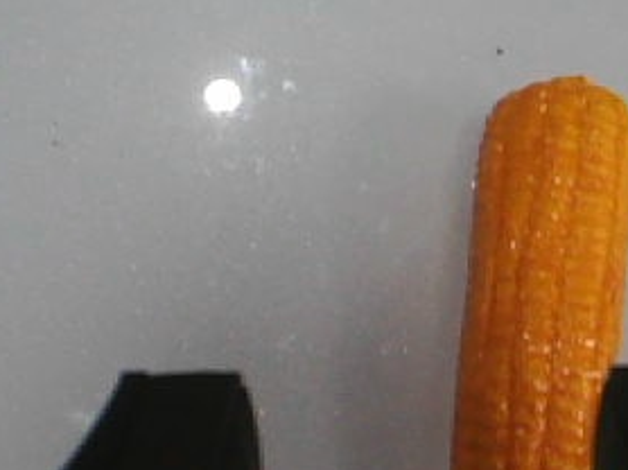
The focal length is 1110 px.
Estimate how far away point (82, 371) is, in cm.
30.9
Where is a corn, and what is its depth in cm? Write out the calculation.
Position in the image: (559, 143)
Edges: (461, 337), (616, 354)
Span in pixels = √((616 - 461)² + (354 - 337)²) = 156 px
Real span ≈ 3.8 cm
Distance = focal length · real span / span in pixels = 1110 · 3.8 / 156 = 27.0 cm
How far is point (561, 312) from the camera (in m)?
0.269
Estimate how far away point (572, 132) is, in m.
0.292
